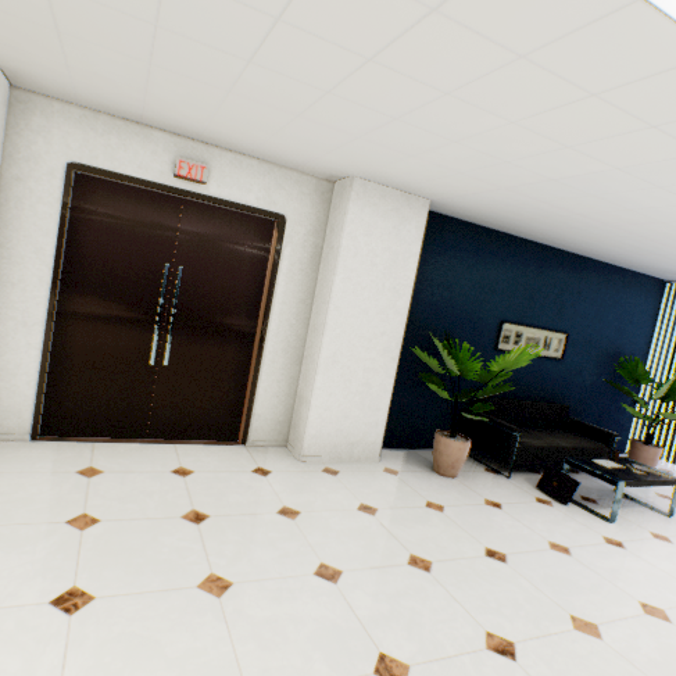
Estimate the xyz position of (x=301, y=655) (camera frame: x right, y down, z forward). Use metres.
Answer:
(-0.19, 1.59, 2.26)

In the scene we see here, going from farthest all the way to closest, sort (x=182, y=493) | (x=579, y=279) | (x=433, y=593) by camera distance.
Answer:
(x=579, y=279) → (x=182, y=493) → (x=433, y=593)

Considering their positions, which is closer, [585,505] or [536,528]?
[536,528]

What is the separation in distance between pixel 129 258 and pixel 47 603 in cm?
287

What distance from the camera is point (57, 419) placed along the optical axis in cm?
405

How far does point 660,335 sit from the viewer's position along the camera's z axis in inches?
312

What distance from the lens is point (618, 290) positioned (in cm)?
724

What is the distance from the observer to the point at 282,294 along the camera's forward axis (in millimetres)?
4755

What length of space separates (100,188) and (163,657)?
3.65 metres

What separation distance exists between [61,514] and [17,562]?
0.53m

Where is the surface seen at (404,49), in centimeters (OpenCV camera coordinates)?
(31, -137, 209)

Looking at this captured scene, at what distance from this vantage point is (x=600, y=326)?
23.6 feet

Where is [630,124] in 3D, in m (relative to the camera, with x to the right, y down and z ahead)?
(1.58, -1.17, 2.50)

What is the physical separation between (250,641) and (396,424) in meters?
3.68

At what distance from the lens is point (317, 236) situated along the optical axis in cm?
482

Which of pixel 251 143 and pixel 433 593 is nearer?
pixel 433 593

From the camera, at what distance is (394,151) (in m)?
3.54

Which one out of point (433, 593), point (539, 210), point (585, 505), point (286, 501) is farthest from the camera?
point (585, 505)

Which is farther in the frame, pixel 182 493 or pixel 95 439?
pixel 95 439

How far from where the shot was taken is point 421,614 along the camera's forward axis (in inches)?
109

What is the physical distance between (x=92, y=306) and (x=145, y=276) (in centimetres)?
55

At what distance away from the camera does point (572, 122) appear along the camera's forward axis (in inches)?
102

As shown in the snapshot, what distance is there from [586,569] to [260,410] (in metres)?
3.23
